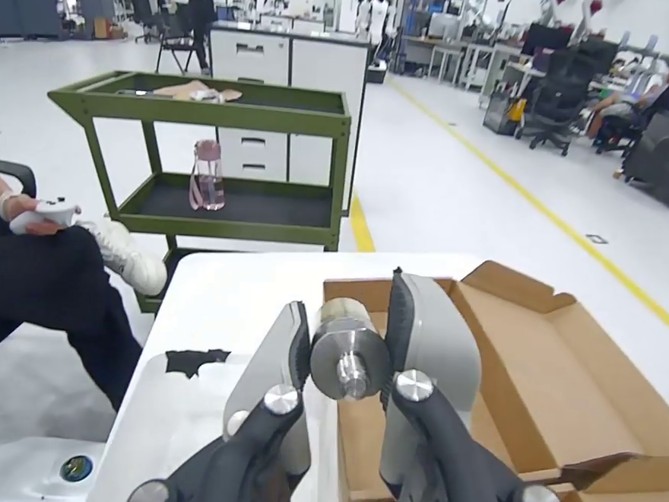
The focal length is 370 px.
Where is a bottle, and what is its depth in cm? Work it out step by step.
Position in the image: (206, 194)
Opposite edges: (207, 140), (207, 209)
Size in pixels = 209 - 140 = 69 px
Real size ~ 21.2 cm
Distance from the camera = focal length * real size / size in pixels = 370 * 21.2 / 69 = 113.7 cm
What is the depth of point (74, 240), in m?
0.698
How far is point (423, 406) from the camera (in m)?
0.084
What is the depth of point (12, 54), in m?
4.064
